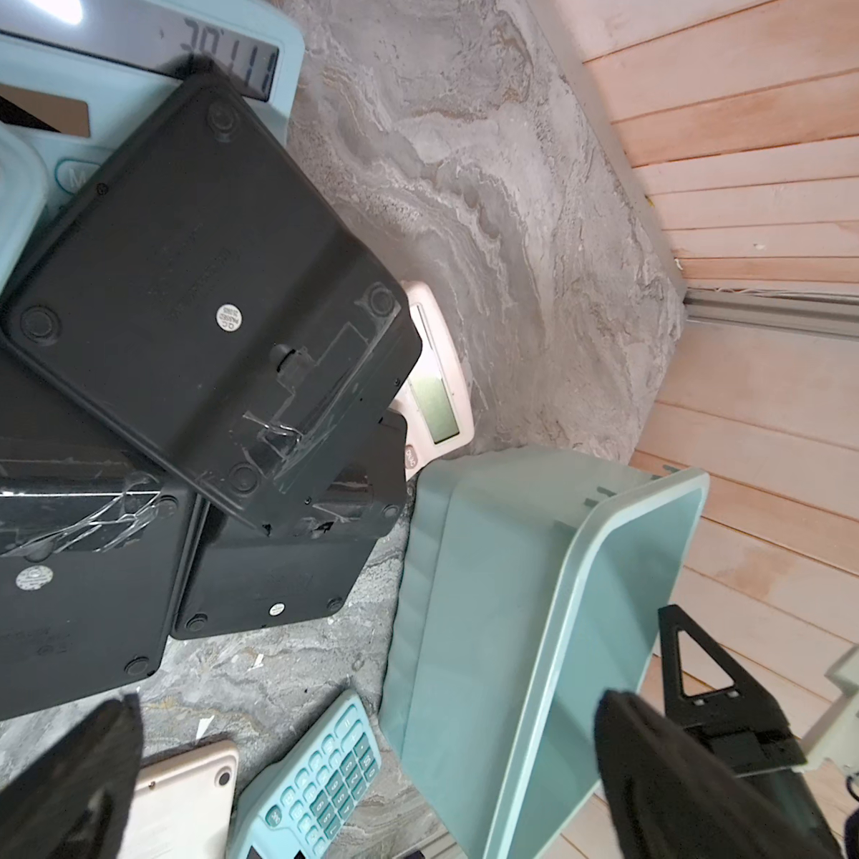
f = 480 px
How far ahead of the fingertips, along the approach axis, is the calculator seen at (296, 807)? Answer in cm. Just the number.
13.9
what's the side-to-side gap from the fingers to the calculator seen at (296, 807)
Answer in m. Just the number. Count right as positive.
-0.052
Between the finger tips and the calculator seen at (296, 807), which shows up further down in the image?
the calculator seen at (296, 807)
